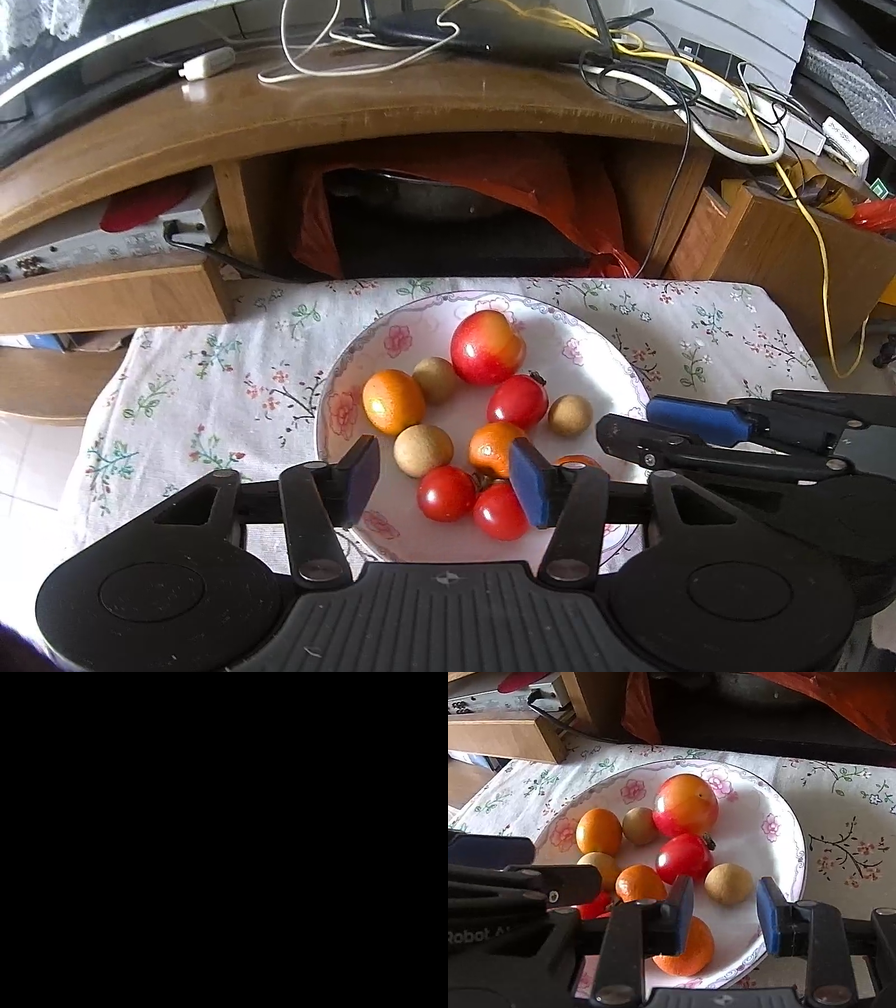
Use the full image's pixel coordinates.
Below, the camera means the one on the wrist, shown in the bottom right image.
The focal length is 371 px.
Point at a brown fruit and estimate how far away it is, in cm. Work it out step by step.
Position in the image: (729, 883)
Endpoints: (729, 863), (729, 906)
Apparent size = 906 - 863 = 43 px
Real size ≈ 2.5 cm
Distance from the camera = focal length × real size / apparent size = 371 × 2.5 / 43 = 21.6 cm
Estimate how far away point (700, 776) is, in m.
0.270
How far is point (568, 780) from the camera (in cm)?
33.7
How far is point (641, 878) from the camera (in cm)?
20.2
